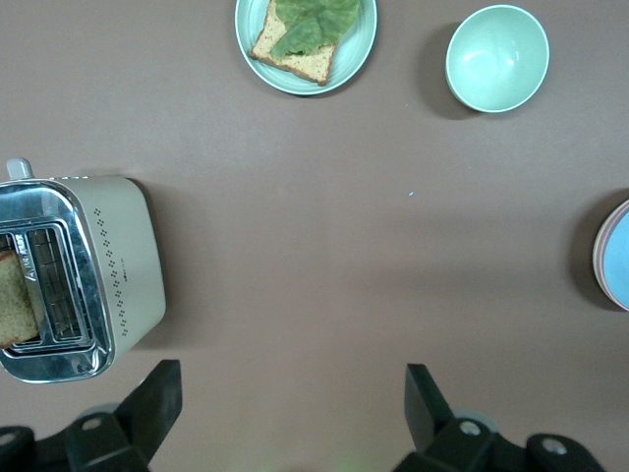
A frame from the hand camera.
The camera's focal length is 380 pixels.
how far till the fingertips are even with the toaster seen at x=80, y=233
I need it in cm. 27.9
The toaster left of the gripper? (Y/N) Y
